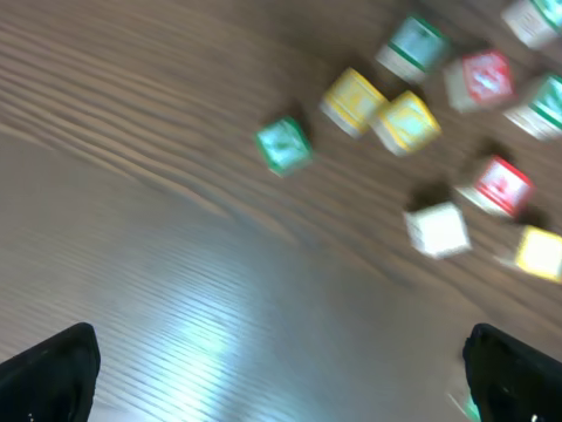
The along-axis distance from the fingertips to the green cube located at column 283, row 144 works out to 8 in.
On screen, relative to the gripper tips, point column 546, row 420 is lower.
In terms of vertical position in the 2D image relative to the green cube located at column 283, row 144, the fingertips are further down.
